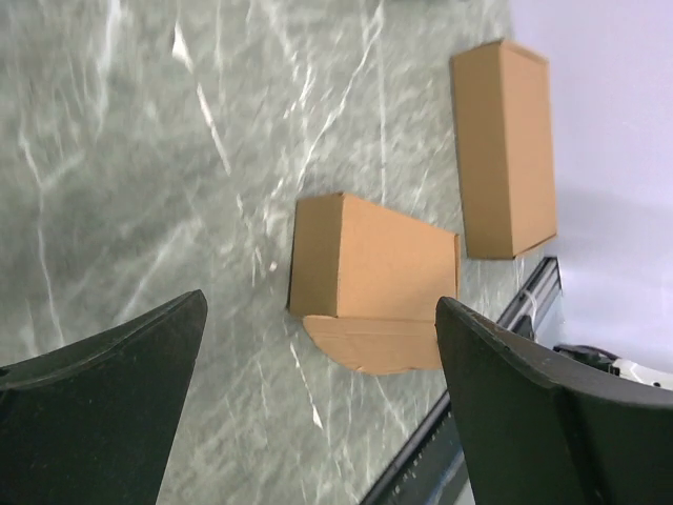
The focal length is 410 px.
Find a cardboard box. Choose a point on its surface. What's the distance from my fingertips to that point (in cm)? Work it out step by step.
Where the fingertips would meet: at (318, 304), depth ~ 14.9 cm
Cardboard box: at (501, 78), depth ~ 47.7 cm
Ahead = object depth - fingertip depth = 47.7 - 14.9 = 32.8 cm
Right of the fingertips ~ 20.0 cm
Down from the fingertips ~ -22.4 cm
Distance = sqrt(ahead**2 + right**2 + down**2) = sqrt(32.8**2 + 20.0**2 + (-22.4)**2) = 44.5 cm
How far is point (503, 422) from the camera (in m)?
0.088
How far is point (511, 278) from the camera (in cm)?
66.4
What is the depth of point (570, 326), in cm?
86.5
